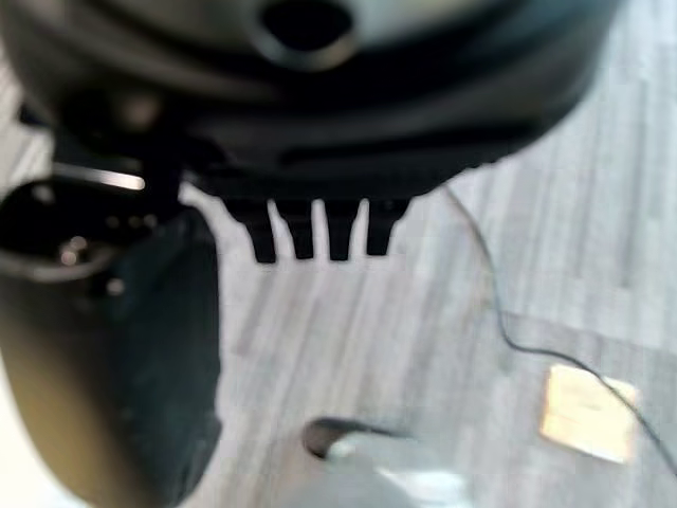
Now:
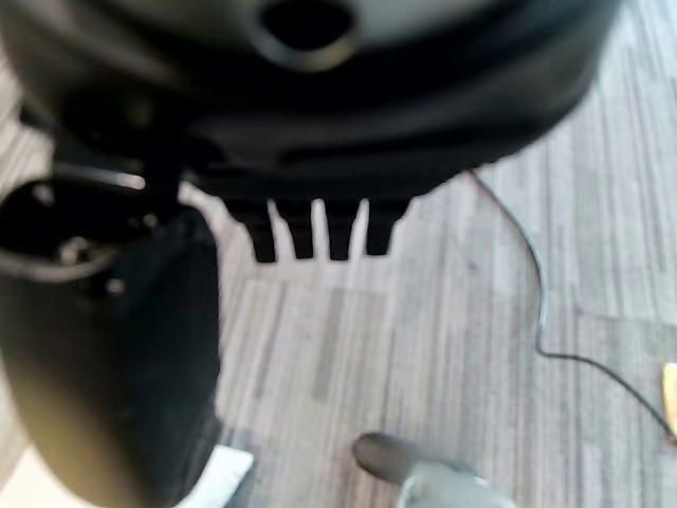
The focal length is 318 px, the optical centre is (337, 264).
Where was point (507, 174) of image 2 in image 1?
hidden
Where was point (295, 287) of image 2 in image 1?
[239, 248]
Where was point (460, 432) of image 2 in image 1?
[360, 398]
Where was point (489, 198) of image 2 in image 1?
hidden
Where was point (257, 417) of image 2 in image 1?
hidden
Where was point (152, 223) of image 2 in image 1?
on the gripper
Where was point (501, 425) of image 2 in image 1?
[397, 397]
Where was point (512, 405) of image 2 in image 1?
[410, 381]
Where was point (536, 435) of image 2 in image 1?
[425, 410]
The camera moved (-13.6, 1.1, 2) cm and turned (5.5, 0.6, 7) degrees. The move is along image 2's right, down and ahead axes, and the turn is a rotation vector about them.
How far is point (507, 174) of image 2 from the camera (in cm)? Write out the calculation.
Same point in image 1: hidden, so can't triangulate
Depth ≈ 65.4 cm
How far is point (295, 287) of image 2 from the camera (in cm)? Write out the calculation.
Same point in image 1: (239, 248)
Lens distortion: small
Corrected for the turn = (239, 248) rotated by (-5.5, -0.6, -7) degrees = (236, 291)
Shift in x = 236 − 295 = -59 px
Pixels from centre = 236 − 337 = -101 px
Depth = (focal length × move right − pixels from centre × move ahead) ÷ shift = (318 × (-13.6) − (-101) × 2) ÷ (-59) = (-4324.8 − (-202)) ÷ (-59) = -4122.8 ÷ (-59) = 69.9 cm
